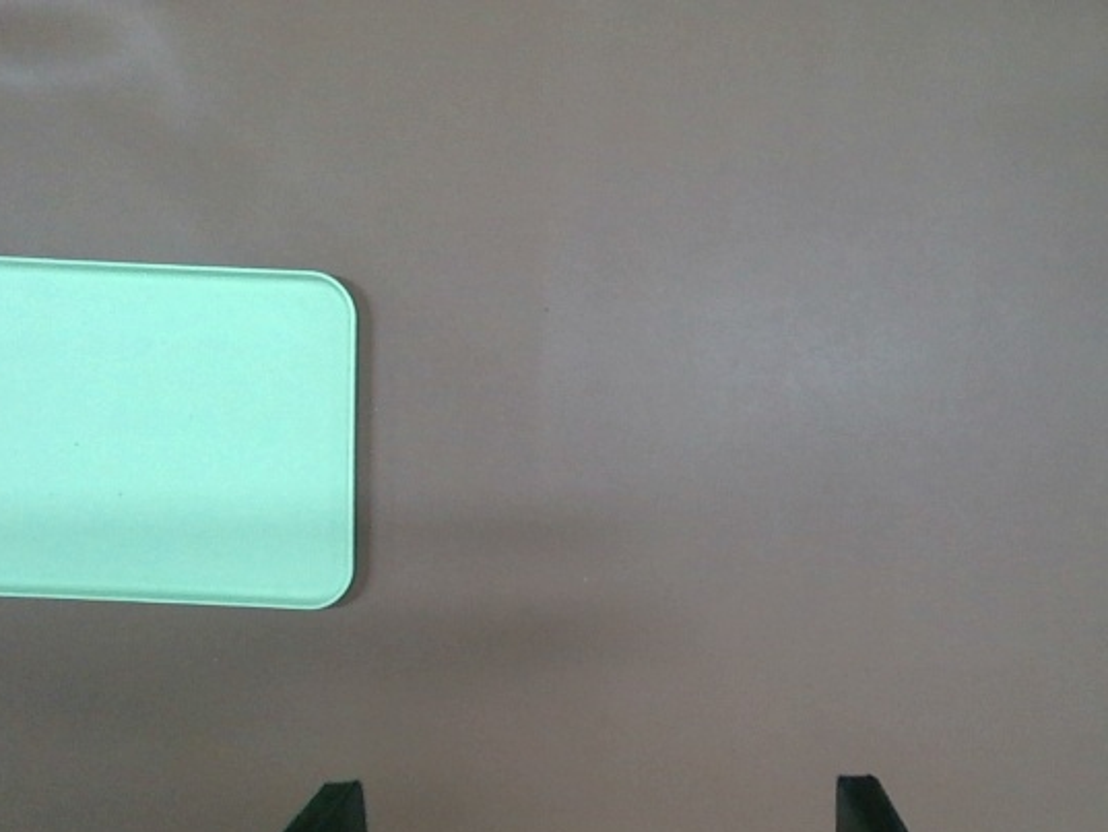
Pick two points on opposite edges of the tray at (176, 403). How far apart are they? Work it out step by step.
True size ≈ 26.6 cm
Edge pixels: (163, 602), (178, 268)
Size in pixels = √((178 − 163)² + (602 − 268)²) = 334 px
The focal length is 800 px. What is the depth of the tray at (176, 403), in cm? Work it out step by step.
Distance = focal length × true size / size in pixels = 800 × 26.6 / 334 = 63.7 cm
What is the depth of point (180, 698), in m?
0.65
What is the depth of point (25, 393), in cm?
62.5
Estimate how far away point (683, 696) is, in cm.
65.4
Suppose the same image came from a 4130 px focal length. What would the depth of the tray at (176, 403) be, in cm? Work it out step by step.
Distance = focal length × true size / size in pixels = 4130 × 26.6 / 334 = 328.9 cm
